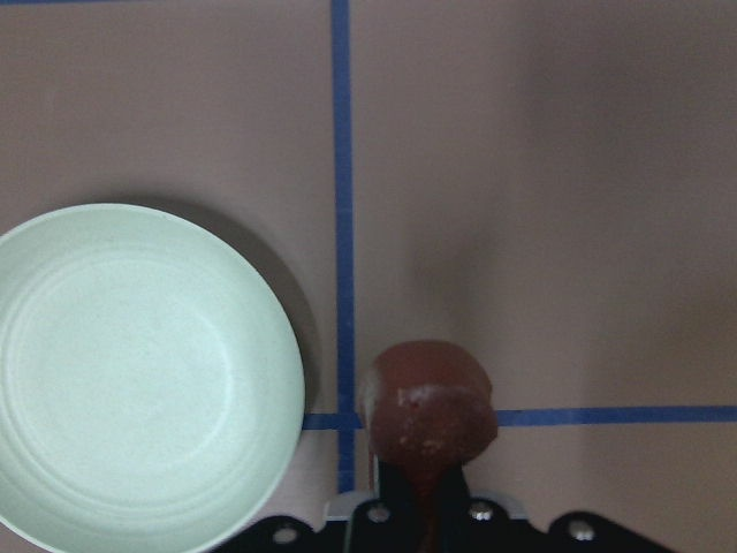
Pixel column 393, row 39 is how far from the camera?
(A) 29 centimeters
(B) 7 centimeters
(C) 11 centimeters
(D) 18 centimeters
(A)
What is the depth value of the dark reddish-brown bun seen at column 430, row 402?
(A) 7 centimeters
(B) 12 centimeters
(B)
camera to pixel column 594, row 384 distance pls
(A) 31 centimeters
(B) 15 centimeters
(A)
How far is pixel column 189, row 280 from me, looking through this camera?
(A) 62 centimeters
(B) 30 centimeters
(C) 14 centimeters
(B)
Looking at this photo, what's the depth of pixel column 420, row 134?
(A) 29 centimeters
(B) 53 centimeters
(A)
Can you tell how far pixel column 537, row 70 is from the camera?
(A) 14 centimeters
(B) 29 centimeters
(B)
